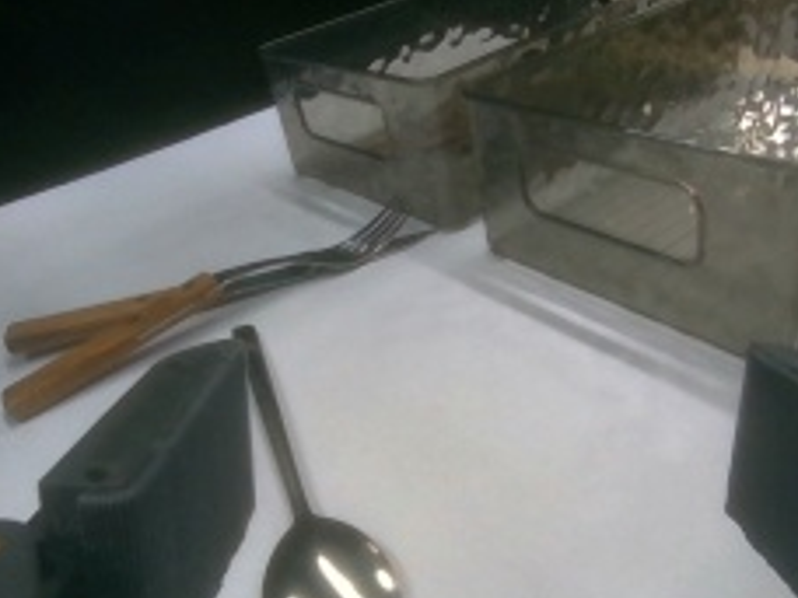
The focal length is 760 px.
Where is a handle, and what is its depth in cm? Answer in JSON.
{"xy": [106, 351], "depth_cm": 31.6}
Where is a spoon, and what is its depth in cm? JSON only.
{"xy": [334, 585], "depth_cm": 21.5}
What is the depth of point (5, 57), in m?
0.986
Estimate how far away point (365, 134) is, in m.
0.390
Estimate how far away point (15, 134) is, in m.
1.036
